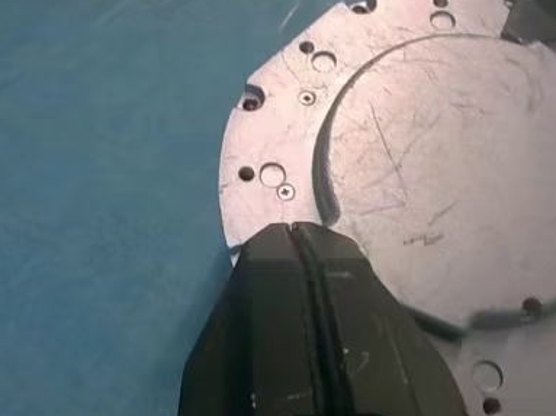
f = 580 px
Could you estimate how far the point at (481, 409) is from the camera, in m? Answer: Approximately 0.099 m.
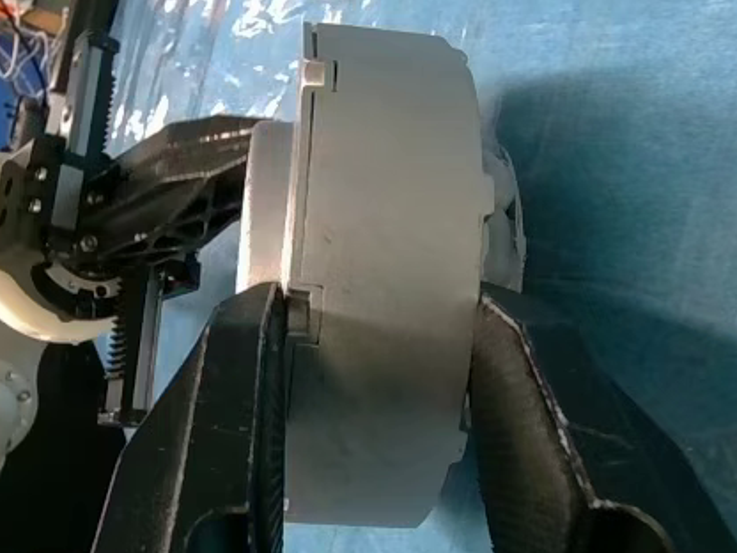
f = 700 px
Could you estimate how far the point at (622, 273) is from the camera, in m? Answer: Approximately 0.124 m.
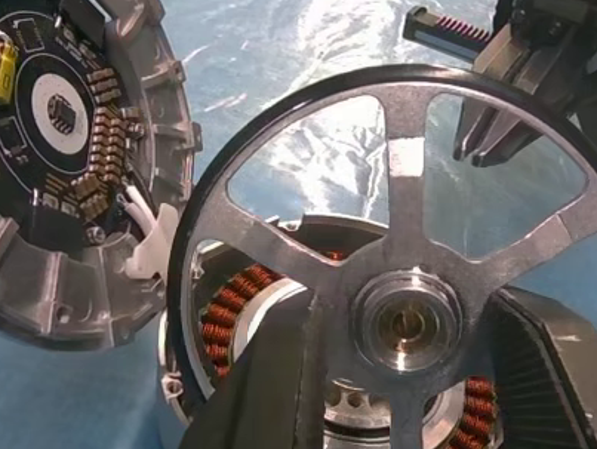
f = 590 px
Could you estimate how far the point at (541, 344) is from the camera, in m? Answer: Approximately 0.072 m.
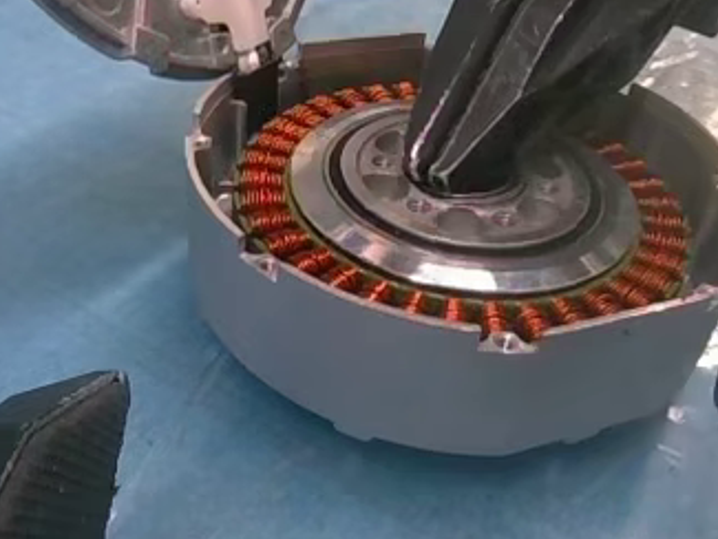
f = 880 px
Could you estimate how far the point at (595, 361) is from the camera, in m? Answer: Approximately 0.118 m.
